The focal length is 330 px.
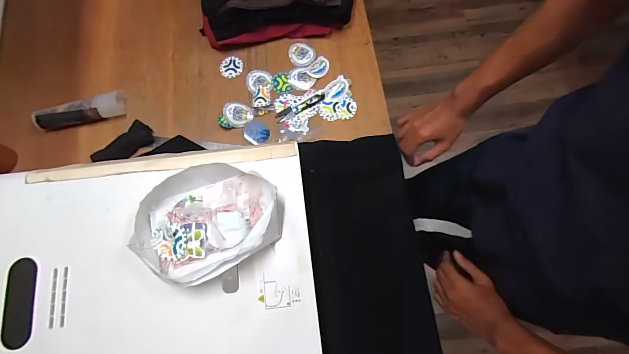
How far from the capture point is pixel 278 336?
456 millimetres

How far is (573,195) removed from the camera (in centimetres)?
35.0

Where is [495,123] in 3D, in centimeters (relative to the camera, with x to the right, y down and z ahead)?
(88.1, -25.9, 158.6)

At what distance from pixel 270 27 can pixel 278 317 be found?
605 mm

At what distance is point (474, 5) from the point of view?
1.743 meters

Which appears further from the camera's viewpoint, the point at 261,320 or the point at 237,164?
the point at 237,164

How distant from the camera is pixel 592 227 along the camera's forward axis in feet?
1.072

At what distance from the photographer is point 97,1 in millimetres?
850

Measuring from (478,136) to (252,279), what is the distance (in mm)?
1430

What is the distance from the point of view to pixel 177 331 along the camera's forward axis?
18.17 inches

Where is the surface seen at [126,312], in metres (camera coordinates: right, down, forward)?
(-0.270, 0.194, 0.465)

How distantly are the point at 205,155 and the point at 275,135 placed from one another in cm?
21.6

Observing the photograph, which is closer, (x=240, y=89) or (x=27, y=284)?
(x=27, y=284)

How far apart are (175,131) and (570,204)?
0.695 m

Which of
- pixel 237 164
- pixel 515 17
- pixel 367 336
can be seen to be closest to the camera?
pixel 237 164

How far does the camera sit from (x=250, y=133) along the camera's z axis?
0.706m

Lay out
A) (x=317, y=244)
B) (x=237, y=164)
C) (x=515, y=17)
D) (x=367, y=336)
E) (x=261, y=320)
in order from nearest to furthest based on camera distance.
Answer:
(x=261, y=320)
(x=237, y=164)
(x=367, y=336)
(x=317, y=244)
(x=515, y=17)

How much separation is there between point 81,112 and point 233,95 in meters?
0.318

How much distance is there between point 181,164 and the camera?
0.519 meters

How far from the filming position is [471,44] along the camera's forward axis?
166.3cm

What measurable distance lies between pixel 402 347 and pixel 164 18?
3.004 ft

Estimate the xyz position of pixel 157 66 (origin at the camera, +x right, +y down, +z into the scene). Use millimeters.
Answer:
(-368, -258, 761)
